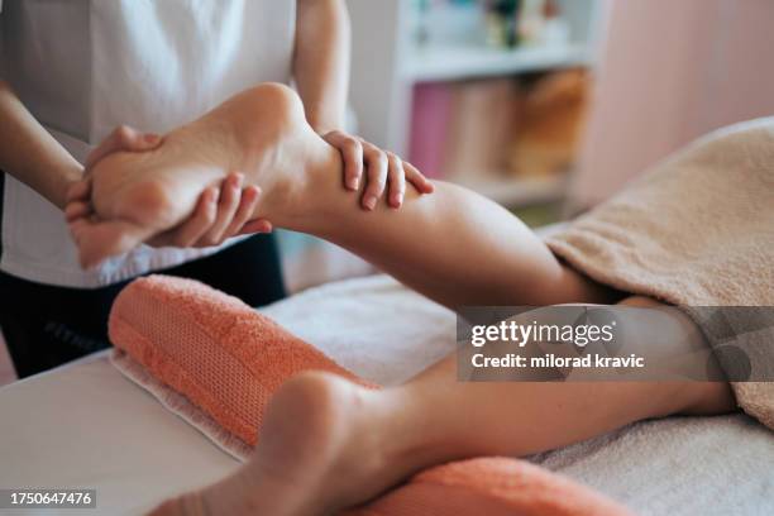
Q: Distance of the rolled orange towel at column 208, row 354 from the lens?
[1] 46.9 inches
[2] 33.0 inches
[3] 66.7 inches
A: 1
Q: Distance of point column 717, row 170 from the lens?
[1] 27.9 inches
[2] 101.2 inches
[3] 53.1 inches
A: 3
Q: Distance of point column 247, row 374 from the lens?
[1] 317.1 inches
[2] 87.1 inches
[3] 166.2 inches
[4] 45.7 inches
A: 4
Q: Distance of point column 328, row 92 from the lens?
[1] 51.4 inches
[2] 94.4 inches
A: 1
